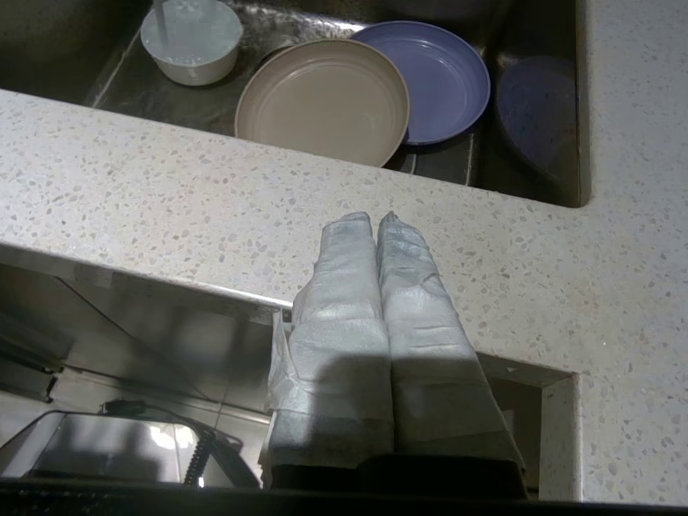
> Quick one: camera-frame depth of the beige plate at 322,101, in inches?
Looks like 20.3 in.
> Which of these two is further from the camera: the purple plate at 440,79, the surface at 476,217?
The purple plate at 440,79, by depth.
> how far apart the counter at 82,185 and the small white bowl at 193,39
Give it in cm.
It's about 36.9 cm.
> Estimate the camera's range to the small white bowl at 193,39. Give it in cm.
The camera is 54.5 cm from the small white bowl at 193,39.
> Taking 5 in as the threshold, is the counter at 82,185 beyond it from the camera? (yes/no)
Yes.
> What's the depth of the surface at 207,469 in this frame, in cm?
70.6 cm.
